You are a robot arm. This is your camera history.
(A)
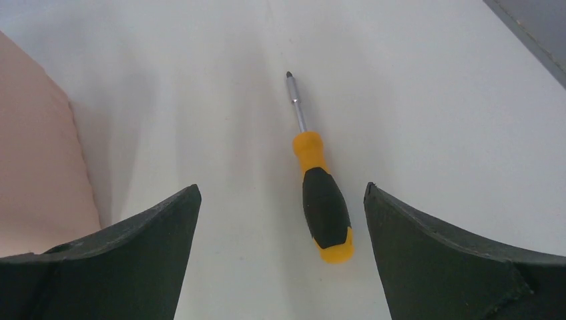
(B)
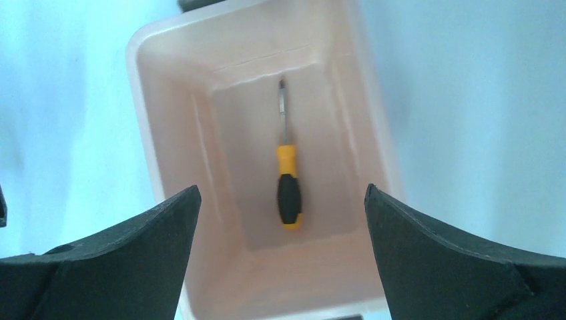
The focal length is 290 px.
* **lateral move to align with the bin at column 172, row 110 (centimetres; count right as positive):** -12
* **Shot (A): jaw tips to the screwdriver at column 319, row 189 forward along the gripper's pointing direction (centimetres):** 3
